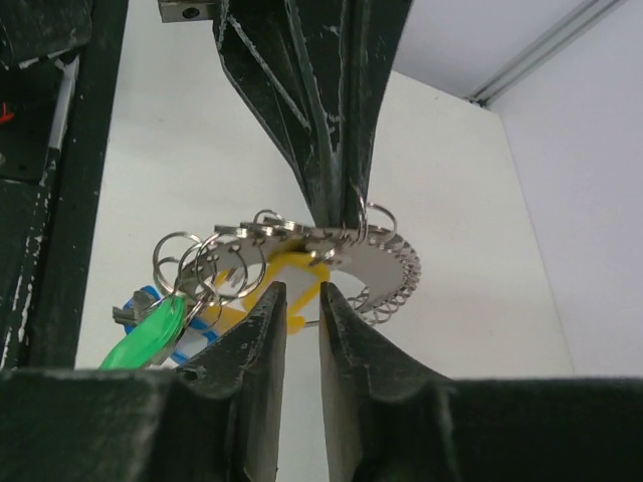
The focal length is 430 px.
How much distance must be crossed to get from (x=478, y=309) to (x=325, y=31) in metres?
0.583

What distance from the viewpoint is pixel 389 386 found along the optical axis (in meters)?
0.069

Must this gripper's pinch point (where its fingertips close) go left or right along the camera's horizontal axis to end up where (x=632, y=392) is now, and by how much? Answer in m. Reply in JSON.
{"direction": "right", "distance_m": 0.031}

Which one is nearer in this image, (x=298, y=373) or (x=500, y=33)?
(x=298, y=373)

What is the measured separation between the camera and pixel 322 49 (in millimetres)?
117

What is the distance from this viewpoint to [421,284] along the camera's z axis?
23.15 inches

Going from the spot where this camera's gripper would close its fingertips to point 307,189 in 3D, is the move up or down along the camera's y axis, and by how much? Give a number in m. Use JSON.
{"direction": "up", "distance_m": 0.035}

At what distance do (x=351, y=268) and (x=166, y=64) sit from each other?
451 mm

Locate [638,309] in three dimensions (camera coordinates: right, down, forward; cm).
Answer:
(45.3, 9.8, 62.6)

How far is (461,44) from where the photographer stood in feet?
2.628

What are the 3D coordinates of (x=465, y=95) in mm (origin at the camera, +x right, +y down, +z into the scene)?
(308, -310, 931)

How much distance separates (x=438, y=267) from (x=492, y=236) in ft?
0.517

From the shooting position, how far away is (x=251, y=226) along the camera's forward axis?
0.133 m

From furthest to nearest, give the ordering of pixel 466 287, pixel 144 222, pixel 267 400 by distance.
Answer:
pixel 466 287
pixel 144 222
pixel 267 400

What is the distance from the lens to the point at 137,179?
43.7 cm

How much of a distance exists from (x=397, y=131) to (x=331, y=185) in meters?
0.588

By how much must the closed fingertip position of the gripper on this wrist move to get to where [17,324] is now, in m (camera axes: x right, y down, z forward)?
(-0.236, 0.050, 0.186)

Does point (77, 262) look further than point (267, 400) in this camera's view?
Yes

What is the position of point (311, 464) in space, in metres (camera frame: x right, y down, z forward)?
(-0.009, 0.217, 0.418)

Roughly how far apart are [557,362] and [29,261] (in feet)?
2.330

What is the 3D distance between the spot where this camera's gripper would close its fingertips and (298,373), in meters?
0.321

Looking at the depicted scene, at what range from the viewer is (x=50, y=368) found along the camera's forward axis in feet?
1.117

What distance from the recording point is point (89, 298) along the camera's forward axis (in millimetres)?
372

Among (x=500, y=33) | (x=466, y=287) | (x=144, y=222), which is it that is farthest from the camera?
(x=500, y=33)

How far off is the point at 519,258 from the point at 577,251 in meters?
0.089

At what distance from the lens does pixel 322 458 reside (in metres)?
0.425

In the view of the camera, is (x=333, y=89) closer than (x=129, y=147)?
Yes
